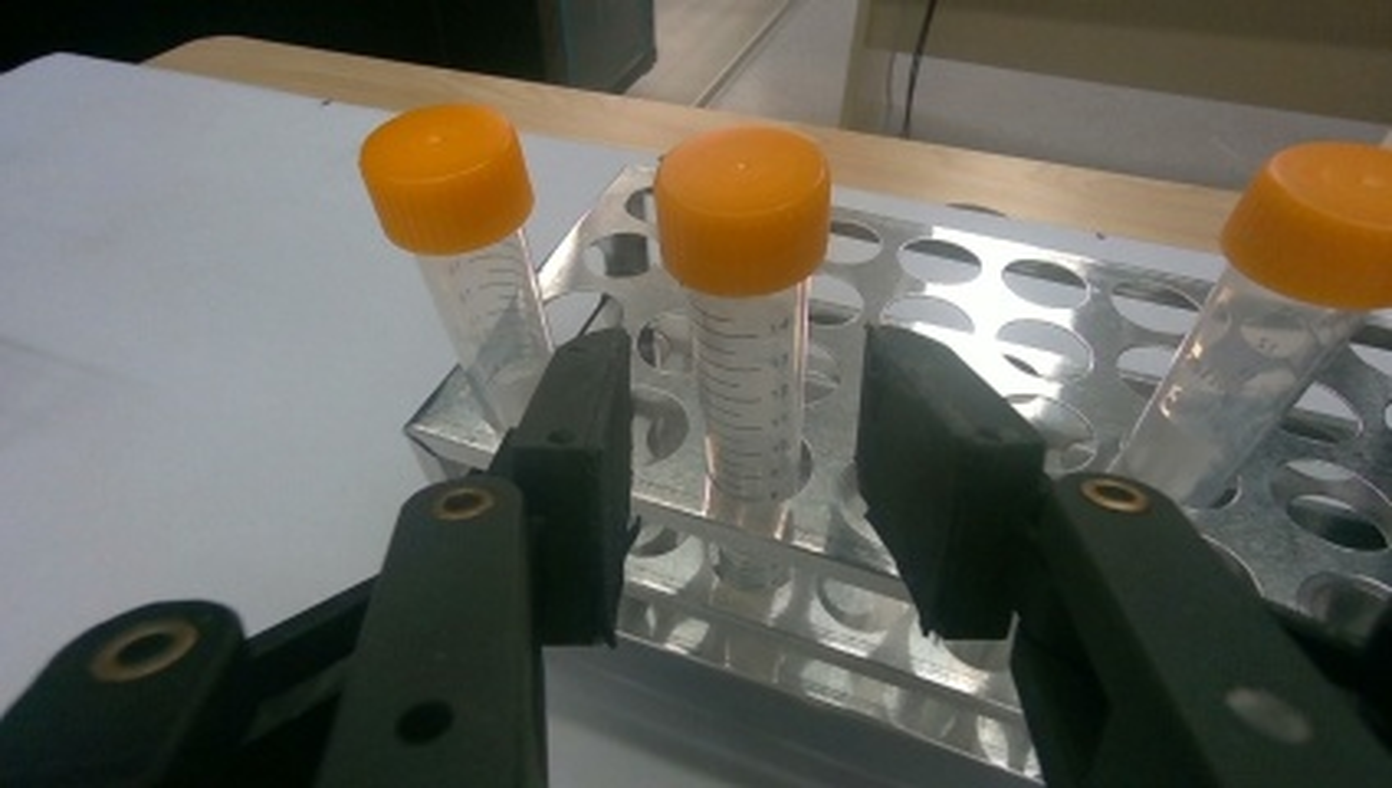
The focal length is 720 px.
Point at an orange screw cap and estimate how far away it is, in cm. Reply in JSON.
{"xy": [740, 188], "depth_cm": 7.9}
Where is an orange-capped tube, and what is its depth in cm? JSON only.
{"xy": [1308, 231], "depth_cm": 8.1}
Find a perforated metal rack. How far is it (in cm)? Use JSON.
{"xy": [1065, 323], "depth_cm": 15.0}
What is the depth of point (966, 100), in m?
1.902
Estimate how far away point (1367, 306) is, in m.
0.083
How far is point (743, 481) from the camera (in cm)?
11.6
